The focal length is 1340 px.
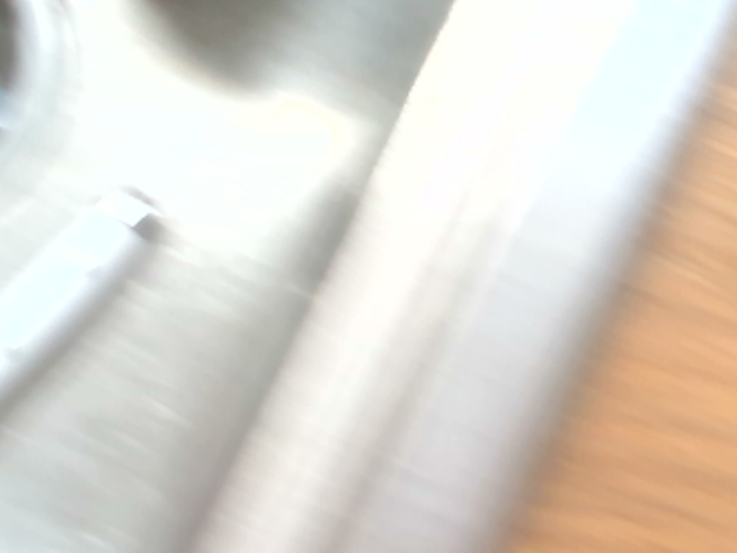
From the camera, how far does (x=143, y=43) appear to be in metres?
0.464

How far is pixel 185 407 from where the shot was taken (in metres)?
0.449

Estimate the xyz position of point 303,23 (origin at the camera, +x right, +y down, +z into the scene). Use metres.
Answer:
(-0.022, -0.085, 0.464)

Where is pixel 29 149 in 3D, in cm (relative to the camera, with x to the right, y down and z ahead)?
(-11.1, -4.2, 46.2)

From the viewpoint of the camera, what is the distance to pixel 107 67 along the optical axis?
1.521ft

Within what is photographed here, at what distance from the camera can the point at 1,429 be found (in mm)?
449

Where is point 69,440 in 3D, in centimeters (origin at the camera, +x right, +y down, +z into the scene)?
(-9.6, 5.4, 44.8)

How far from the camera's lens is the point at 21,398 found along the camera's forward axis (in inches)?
17.72

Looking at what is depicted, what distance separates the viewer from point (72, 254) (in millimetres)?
456

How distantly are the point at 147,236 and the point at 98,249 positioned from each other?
0.053ft

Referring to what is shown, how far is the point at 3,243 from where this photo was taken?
18.03 inches

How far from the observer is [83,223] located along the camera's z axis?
17.99 inches

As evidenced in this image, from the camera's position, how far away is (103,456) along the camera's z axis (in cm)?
44.7
